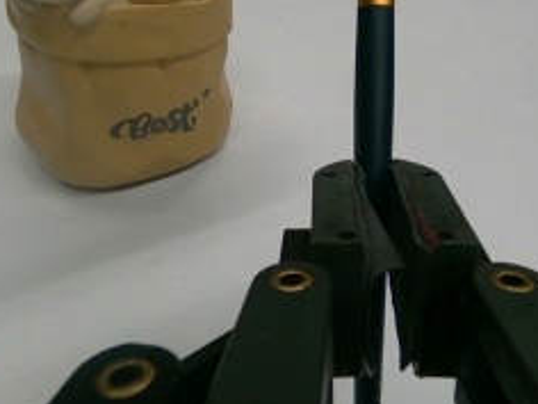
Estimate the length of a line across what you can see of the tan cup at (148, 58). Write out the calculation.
True size: about 6.8 cm
Endpoints: (21, 58), (224, 58)
Size in the image = 224 - 21 = 203 px
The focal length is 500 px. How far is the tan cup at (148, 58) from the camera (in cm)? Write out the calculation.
Distance = focal length * true size / size in the image = 500 * 6.8 / 203 = 16.7 cm
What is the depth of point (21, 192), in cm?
19.0
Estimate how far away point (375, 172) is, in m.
0.090
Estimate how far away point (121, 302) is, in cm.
16.4
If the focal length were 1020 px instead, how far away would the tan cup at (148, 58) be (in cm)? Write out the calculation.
Distance = focal length * true size / size in the image = 1020 * 6.8 / 203 = 34.2 cm
